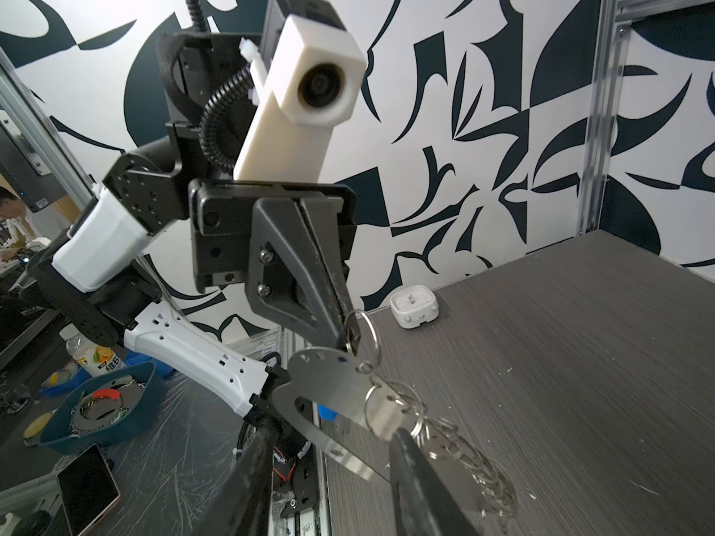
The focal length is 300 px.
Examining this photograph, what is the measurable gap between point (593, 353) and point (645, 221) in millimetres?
351

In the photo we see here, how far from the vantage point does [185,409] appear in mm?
622

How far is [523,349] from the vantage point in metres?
0.547

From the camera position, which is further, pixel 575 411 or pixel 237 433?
pixel 237 433

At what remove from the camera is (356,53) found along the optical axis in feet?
0.401

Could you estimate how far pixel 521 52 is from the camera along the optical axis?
60.3 cm

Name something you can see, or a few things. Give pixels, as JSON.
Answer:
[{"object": "keyring", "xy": [327, 380]}]

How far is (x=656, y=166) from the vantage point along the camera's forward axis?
624mm

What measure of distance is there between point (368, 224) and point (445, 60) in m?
0.327

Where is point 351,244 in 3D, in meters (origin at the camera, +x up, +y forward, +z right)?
(0.014, 0.205, -0.006)

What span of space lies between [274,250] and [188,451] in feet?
1.909

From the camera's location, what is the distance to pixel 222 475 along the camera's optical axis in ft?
1.606

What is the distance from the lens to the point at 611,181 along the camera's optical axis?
719 millimetres

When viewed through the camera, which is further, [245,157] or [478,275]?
[478,275]

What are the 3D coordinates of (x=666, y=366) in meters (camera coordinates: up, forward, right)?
(-0.134, 0.471, 0.443)

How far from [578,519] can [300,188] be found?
1.502 ft

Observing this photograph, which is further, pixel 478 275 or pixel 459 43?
pixel 478 275

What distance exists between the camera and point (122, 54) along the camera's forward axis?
0.465m
